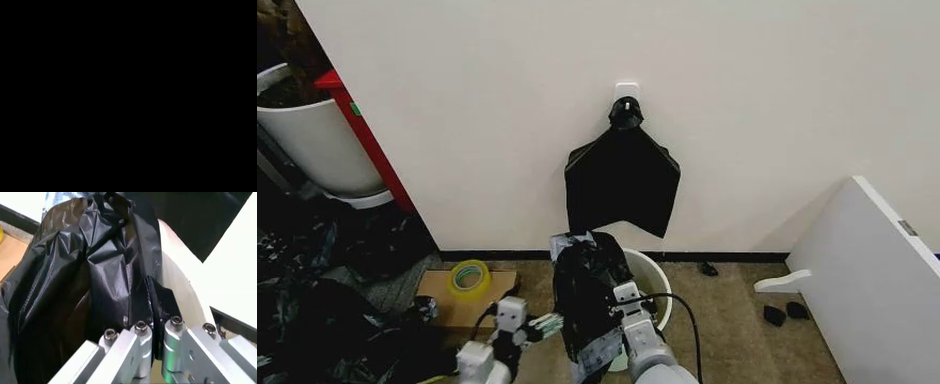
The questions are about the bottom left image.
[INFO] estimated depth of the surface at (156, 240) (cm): 15.3
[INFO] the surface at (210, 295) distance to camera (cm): 48.8
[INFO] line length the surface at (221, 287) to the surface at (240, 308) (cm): 9.9
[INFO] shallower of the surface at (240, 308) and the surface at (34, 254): surface at (34, 254)
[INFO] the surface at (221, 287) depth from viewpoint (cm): 45.9
